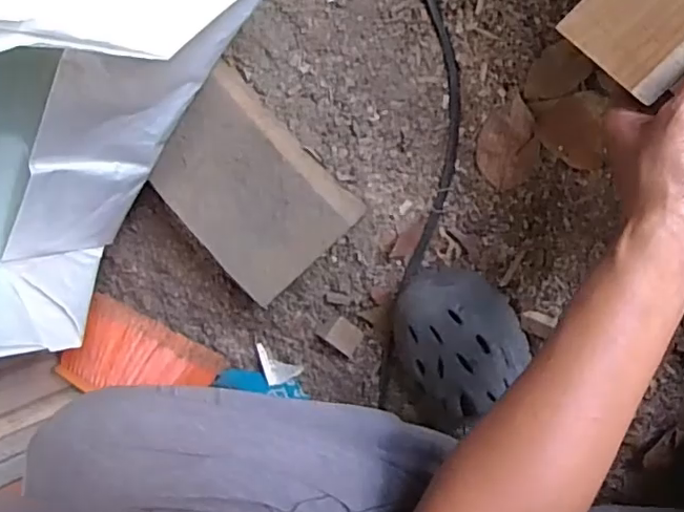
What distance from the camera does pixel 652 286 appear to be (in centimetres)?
32.0

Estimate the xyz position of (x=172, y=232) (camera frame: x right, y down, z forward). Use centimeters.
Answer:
(-19.6, -2.2, 71.9)

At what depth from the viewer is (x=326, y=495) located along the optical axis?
0.36 m

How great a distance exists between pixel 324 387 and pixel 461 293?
251 millimetres

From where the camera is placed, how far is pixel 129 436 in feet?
1.05

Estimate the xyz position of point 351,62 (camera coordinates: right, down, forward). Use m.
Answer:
(0.003, -0.164, 0.546)

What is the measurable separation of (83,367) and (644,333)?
68.5 cm

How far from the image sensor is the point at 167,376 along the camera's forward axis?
0.76 meters

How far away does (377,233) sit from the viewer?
0.59 metres

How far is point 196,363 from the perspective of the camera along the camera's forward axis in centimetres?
75.0

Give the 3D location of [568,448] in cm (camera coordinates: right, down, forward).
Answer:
(11.3, 10.4, 31.7)

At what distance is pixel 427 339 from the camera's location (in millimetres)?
560

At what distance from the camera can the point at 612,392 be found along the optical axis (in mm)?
319

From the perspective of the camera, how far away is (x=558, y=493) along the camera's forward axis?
1.033 feet

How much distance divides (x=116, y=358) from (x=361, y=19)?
50.8 centimetres

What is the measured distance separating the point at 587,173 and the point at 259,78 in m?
0.30
